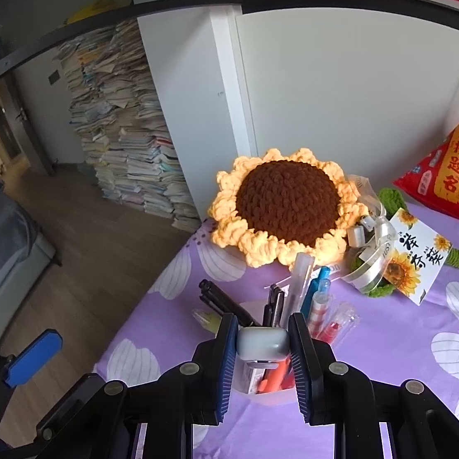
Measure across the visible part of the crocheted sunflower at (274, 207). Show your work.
True span: about 19.5 cm
Edges: (209, 209), (364, 205)
Span in the image = sqrt((364 - 209)^2 + (209 - 205)^2) = 155 px
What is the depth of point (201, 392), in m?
0.072
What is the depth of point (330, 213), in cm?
29.3
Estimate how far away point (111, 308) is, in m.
0.918
